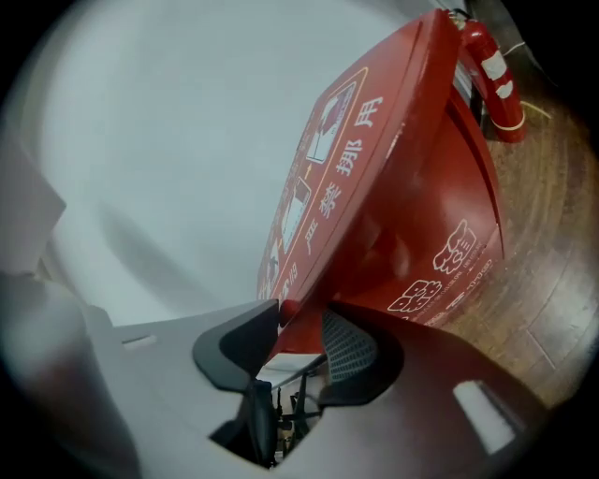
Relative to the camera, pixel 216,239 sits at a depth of 28.2 cm.
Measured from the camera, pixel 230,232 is 27.9 cm away.
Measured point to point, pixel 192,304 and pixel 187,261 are 18.4 cm apart.
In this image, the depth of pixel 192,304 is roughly 36.7 cm.
